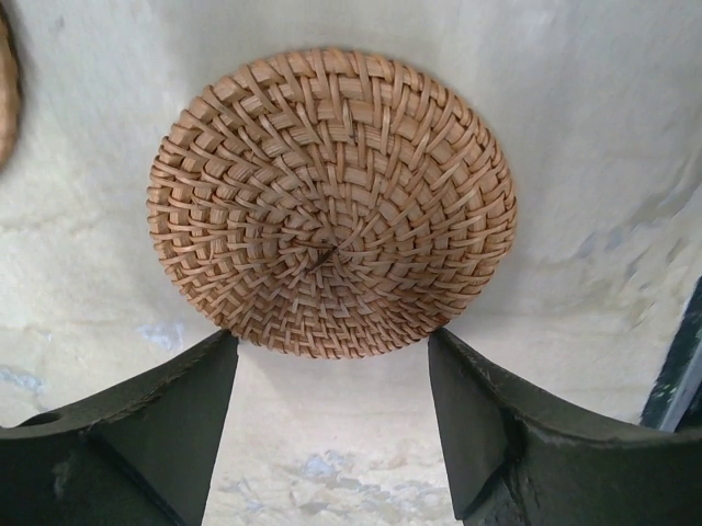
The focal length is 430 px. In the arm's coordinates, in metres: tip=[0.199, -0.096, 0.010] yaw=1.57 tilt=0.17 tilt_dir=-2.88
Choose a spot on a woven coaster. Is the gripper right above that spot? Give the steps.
Woven coaster: at (332, 203)
Where the gripper would land: (332, 338)
Offset right in the picture: about 0.002 m
Offset up in the picture: about 0.056 m
Picture right, in the arm's axes = (cos(yaw), sin(yaw)) = (cos(1.57), sin(1.57)) = (0.001, 1.000)
Picture up, in the arm's axes = (-sin(yaw), cos(yaw)) = (-1.000, 0.001)
Move = offset right * picture right + offset up * picture up = 0.002 * (0.001, 1.000) + 0.056 * (-1.000, 0.001) = (-0.056, 0.002) m
Target = tip + move = (0.199, -0.096) + (-0.056, 0.002) = (0.143, -0.094) m
Length of the move = sqrt((-0.056)^2 + 0.002^2) = 0.056 m
Lined up (within 0.02 m)? 0.056 >= 0.02, so no
